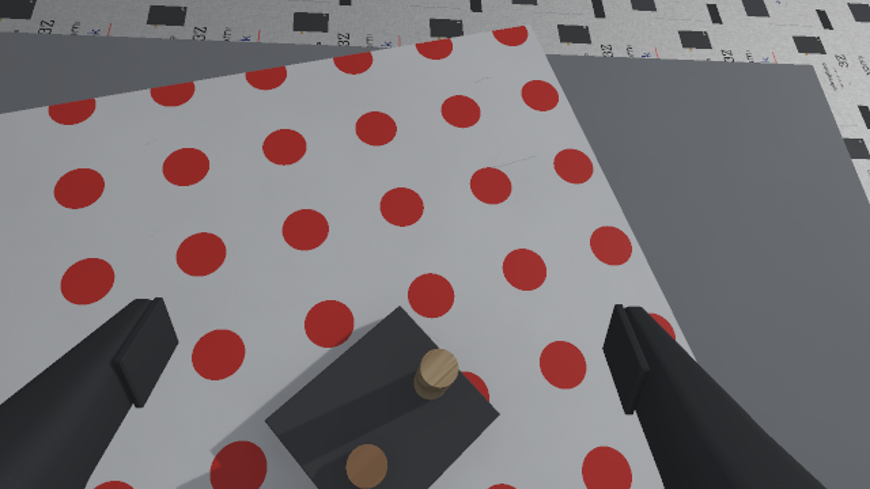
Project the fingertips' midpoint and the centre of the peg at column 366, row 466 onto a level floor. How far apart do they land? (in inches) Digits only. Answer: 1.3
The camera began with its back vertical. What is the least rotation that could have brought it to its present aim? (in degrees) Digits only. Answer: 66
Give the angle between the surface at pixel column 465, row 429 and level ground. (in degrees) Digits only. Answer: 0
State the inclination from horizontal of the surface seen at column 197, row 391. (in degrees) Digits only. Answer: 0
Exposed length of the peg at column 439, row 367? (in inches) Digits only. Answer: 1.4
